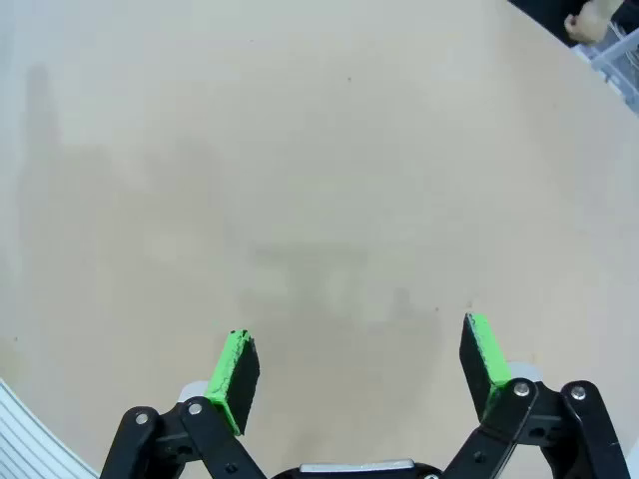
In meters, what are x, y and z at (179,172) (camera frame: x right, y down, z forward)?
(-0.107, -0.054, 0.247)

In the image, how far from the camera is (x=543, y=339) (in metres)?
0.265

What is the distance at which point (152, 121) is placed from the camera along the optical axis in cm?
25.0

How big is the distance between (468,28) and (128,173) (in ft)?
1.115

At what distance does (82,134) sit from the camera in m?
0.242

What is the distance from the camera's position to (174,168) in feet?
0.811

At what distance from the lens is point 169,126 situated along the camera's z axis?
251 mm

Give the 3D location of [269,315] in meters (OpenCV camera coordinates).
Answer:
(-0.038, 0.047, 0.239)

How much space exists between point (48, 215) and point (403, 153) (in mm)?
287

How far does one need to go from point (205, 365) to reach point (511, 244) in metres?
0.253

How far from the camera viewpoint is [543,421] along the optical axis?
0.078m

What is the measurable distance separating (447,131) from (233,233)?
0.611 feet

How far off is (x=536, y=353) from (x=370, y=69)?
277 millimetres

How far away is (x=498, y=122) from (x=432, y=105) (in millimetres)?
67

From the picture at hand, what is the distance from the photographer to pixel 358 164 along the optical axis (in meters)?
0.263

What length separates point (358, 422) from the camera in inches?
9.31

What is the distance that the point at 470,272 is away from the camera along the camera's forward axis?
0.264 m

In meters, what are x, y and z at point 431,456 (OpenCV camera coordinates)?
(0.082, 0.163, 0.239)
